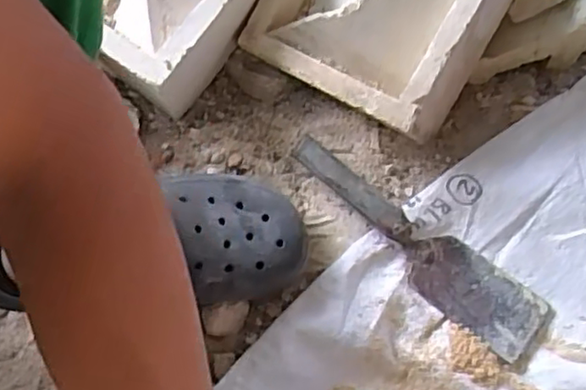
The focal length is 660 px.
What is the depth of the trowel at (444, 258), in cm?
60.0
